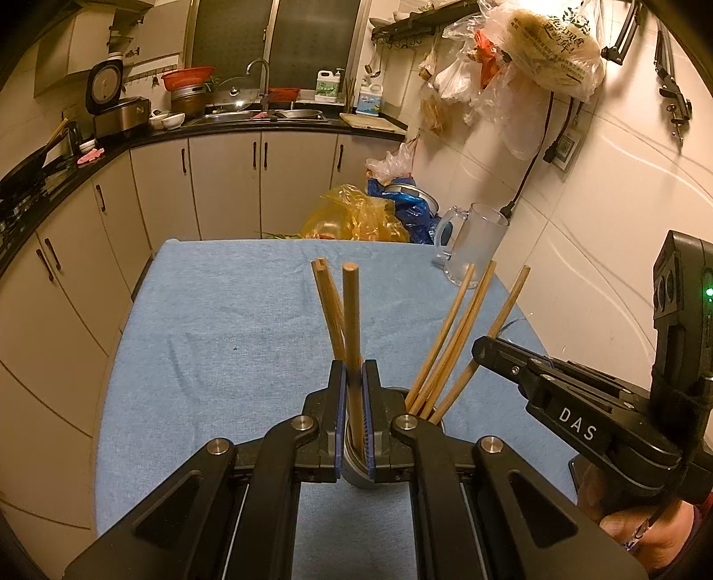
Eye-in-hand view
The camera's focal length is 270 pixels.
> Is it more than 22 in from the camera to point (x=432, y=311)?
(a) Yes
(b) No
b
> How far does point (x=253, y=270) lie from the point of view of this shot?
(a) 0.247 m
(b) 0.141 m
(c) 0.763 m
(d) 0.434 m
d
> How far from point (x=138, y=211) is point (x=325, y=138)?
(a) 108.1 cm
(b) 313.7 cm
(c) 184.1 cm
a
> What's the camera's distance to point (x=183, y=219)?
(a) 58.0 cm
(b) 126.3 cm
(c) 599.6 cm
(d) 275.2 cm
b
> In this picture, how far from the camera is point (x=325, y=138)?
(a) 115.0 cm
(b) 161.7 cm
a
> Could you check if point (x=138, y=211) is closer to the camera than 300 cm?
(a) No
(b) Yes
b
